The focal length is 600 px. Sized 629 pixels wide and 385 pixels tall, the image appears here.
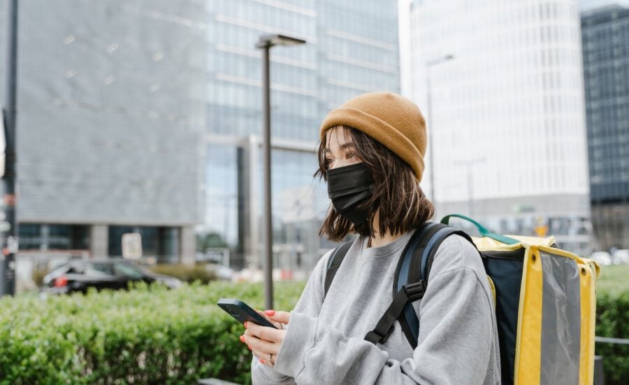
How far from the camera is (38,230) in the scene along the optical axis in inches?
1483

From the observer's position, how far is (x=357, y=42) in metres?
41.8

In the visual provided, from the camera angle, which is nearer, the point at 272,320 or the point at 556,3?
the point at 272,320

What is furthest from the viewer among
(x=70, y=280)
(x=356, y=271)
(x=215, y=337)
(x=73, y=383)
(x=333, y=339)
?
(x=70, y=280)

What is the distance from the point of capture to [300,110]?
5303 cm

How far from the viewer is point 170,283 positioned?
18.8 m

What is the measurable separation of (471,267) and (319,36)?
166 ft

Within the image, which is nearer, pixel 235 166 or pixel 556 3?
pixel 235 166

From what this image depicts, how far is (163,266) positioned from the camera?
83.1 feet

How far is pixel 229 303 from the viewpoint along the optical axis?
1.32 metres

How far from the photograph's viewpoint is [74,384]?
3850 millimetres

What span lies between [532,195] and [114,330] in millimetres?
67792

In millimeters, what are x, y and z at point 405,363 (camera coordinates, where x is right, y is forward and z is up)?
(199, 1325, -376)

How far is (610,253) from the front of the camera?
7800cm

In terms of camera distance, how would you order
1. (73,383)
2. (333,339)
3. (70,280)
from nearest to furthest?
(333,339) → (73,383) → (70,280)

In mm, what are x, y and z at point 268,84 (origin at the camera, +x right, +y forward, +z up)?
(-471, 6191, 1111)

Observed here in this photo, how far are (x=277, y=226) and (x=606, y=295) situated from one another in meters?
36.8

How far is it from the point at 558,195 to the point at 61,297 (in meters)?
67.7

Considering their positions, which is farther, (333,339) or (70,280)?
(70,280)

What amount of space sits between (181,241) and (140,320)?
41442 millimetres

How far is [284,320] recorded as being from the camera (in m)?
1.50

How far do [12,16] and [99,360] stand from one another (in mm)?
8193

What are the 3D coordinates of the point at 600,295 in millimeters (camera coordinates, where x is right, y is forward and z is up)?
(3191, 6711, -1149)
